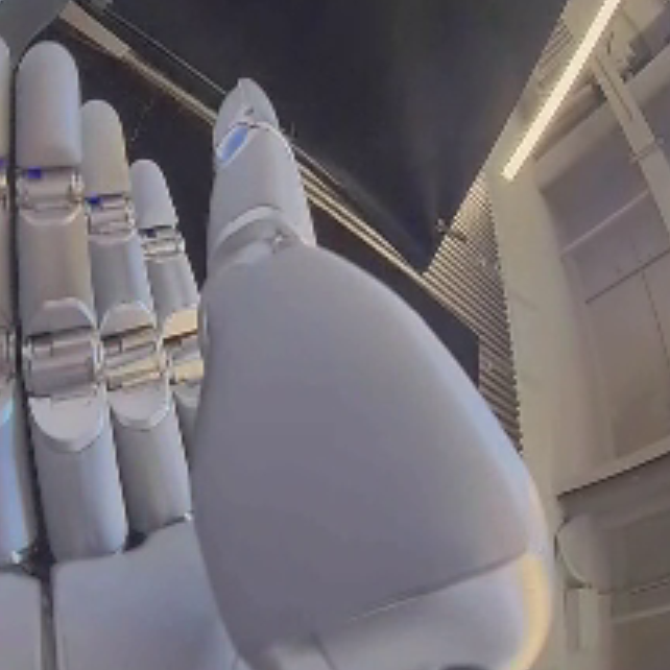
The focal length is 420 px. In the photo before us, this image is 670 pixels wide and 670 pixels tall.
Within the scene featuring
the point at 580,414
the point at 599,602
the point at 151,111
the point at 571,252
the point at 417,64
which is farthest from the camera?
the point at 571,252

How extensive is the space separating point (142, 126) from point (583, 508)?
2127 millimetres

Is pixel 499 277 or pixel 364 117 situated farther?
pixel 499 277

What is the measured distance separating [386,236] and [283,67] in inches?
20.36

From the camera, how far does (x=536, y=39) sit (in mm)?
1183

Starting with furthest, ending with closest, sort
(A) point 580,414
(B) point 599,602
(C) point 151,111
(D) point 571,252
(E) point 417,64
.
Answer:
(D) point 571,252 → (A) point 580,414 → (B) point 599,602 → (E) point 417,64 → (C) point 151,111

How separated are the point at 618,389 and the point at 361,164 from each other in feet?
6.906

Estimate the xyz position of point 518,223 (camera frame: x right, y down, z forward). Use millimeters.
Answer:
(1059, -478, 2283)

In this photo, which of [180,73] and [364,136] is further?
[364,136]

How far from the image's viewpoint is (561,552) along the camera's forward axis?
160.2cm

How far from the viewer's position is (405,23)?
106.4 cm

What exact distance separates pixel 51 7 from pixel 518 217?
8.015 feet

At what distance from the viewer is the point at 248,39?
0.980 metres

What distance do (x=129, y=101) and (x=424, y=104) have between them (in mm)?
873

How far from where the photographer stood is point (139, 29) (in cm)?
87.4

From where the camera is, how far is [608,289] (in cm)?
255.7

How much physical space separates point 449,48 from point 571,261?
6.850 ft

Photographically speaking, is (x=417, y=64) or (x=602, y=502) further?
(x=602, y=502)

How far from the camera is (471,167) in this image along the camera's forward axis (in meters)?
1.395

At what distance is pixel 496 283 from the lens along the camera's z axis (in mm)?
1860

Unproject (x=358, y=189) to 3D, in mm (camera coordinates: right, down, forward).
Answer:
(77, -357, 1271)

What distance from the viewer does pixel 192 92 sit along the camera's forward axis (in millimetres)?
909

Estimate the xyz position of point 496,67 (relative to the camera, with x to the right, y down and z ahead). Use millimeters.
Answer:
(545, -670, 1210)
